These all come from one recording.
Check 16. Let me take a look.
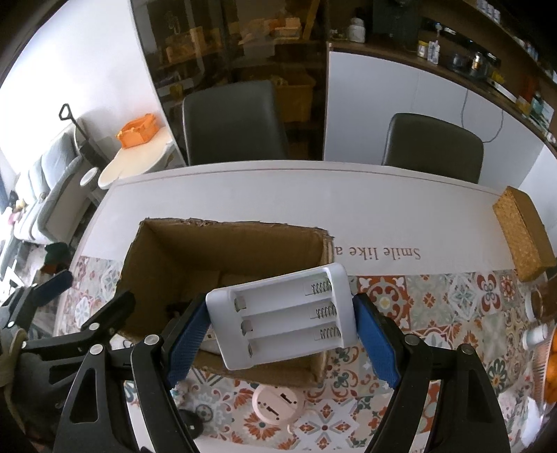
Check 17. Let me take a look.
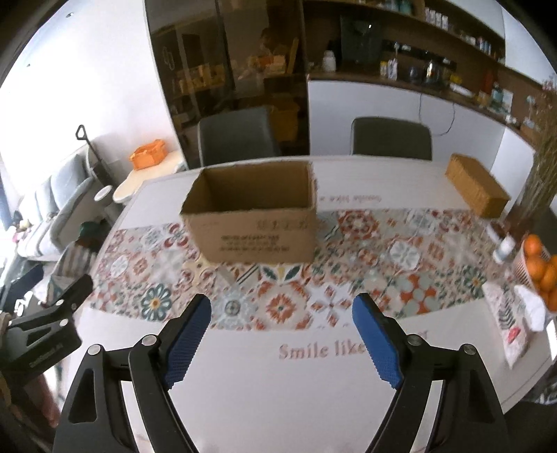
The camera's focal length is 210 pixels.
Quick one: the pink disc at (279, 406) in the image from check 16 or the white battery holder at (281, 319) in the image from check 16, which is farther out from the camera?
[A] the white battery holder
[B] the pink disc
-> [B]
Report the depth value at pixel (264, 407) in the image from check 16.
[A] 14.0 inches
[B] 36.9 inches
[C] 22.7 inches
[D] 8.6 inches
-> [D]
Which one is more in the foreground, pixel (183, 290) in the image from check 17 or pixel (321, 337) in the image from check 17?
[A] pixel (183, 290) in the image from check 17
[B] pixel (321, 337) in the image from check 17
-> [B]
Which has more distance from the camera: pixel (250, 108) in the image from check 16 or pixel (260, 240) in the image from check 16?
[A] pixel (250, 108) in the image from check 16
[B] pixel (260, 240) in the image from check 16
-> [A]
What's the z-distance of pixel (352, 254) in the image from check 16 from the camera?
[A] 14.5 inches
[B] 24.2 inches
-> [A]
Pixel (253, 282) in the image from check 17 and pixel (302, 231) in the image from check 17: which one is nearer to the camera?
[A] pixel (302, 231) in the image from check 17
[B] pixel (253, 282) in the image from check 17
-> [A]
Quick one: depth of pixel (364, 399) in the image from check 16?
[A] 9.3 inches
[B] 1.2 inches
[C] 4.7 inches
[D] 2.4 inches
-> [A]
